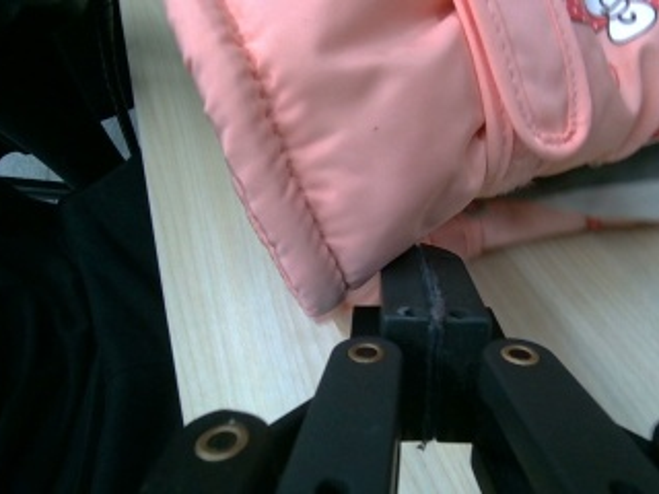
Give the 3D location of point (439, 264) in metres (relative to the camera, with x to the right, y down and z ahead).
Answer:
(0.024, 0.004, 0.096)

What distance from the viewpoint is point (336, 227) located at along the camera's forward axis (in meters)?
0.096

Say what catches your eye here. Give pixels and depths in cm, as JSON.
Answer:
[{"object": "gloves", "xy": [369, 132], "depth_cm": 8.9}]

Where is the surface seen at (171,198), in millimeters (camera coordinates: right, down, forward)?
(-84, -26, 249)

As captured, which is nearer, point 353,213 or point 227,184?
point 353,213

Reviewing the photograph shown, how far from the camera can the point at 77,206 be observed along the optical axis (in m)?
0.373

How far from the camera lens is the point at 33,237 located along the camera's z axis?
360 mm

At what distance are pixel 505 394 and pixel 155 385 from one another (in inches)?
10.41

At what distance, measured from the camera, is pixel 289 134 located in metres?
0.089

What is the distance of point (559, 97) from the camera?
3.67 inches

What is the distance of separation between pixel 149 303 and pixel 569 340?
0.864 ft

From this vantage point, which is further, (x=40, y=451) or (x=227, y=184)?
(x=40, y=451)

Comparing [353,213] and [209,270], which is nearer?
[353,213]

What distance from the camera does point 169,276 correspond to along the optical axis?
22.1 centimetres

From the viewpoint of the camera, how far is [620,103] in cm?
11.4

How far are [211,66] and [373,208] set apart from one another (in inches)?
1.62

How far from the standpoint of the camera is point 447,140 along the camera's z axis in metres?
0.108
